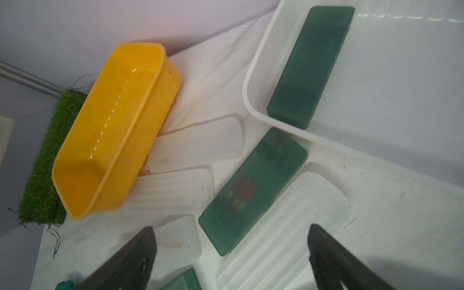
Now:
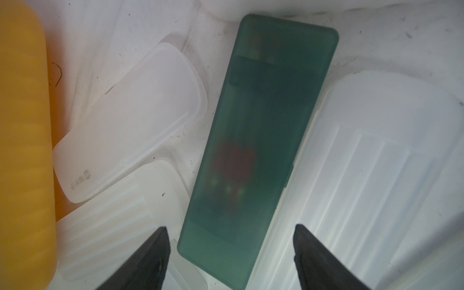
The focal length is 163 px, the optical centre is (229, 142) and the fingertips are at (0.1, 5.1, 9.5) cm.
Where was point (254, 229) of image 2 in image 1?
[241, 224]
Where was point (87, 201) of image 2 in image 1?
[158, 174]
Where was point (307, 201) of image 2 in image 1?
[272, 223]
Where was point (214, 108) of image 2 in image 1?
[245, 157]
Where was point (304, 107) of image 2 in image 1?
[284, 177]
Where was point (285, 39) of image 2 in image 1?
[286, 145]
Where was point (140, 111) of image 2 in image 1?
[207, 141]
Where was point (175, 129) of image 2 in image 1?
[222, 159]
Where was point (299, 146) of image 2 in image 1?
[277, 193]
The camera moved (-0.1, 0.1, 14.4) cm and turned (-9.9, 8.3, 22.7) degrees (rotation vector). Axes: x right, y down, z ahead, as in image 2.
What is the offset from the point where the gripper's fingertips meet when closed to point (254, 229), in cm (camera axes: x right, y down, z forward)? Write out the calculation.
In image 1: (241, 224)
Lens distortion: small
With the camera's turn undone = (241, 224) rotated by (9.9, -8.3, -22.7) degrees = (241, 186)
Shift in y = 186 - 229 = -43 px
Pixels from centre = 186 - 142 = 44 px
Depth = (focal length · move down - pixels from centre · move ahead) / shift = (163 · 0.1 - 44 · 14.4) / (-43) = (16.3 - 633.6) / (-43) = -617.3 / (-43) = 14.4 cm
Right of the camera ≈ 2.2 cm
Down from the camera ≈ 7.2 cm
From the fingertips = (right, down, depth) - fingertips = (2.2, 7.2, 14.4) - (0.1, 5.1, 9.5) = (2.1, 2.1, 4.9) cm
Is that point where the fingertips would close? no
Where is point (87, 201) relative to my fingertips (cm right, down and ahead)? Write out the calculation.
In image 1: (158, 174)
Lens distortion: small
With the camera's turn undone = (158, 174) rotated by (9.9, -8.3, -22.7) degrees = (145, 178)
Shift in x = 145 - 87 = 58 px
Pixels from centre = 145 - 229 = -84 px
Depth = (focal length · move right - pixels from centre · move ahead) / shift = (163 · (-0.1) - (-84) · 14.4) / 58 = (-16.3 - (-1209.6)) / 58 = 1193.3 / 58 = 20.6 cm
Right of the camera ≈ -18.0 cm
Down from the camera ≈ 7.1 cm
From the fingertips = (right, down, depth) - fingertips = (-18.0, 7.1, 20.6) - (0.1, 5.1, 9.5) = (-18.1, 2.0, 11.1) cm
Is that point where the fingertips would close? no
